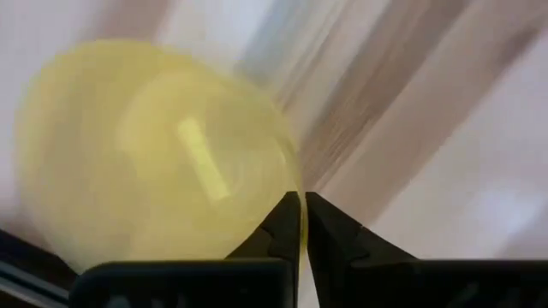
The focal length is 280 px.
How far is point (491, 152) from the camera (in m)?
0.185
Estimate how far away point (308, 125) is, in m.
0.179
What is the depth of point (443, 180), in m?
0.191
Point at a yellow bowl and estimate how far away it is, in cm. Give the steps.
Location: (154, 154)
Edges: (15, 162), (289, 137)
Size in the image = sqrt((289 - 15)**2 + (162 - 137)**2) = 275 px
Physical size ~ 17.5 cm
Depth = focal length * physical size / size in the image = 280 * 17.5 / 275 = 17.8 cm
